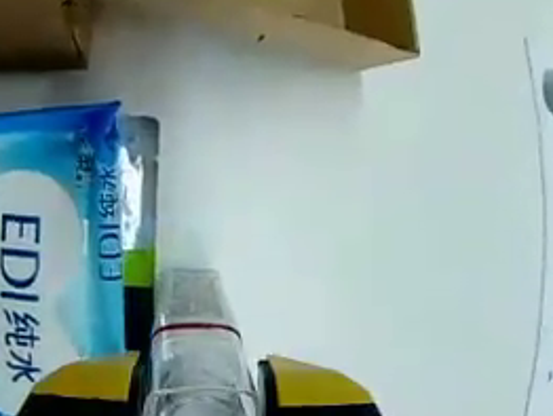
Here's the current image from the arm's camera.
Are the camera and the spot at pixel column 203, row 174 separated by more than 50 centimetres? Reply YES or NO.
NO
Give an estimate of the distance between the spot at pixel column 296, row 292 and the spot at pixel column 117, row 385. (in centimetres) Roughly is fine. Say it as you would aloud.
fourteen centimetres
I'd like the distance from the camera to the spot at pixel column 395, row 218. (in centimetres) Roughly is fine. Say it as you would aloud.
twenty-five centimetres
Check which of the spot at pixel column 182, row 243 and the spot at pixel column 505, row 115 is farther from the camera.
the spot at pixel column 505, row 115
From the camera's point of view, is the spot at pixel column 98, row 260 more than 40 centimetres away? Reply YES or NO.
NO
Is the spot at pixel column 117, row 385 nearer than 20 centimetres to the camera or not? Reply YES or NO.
YES
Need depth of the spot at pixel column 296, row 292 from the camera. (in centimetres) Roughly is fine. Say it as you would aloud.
twenty-three centimetres
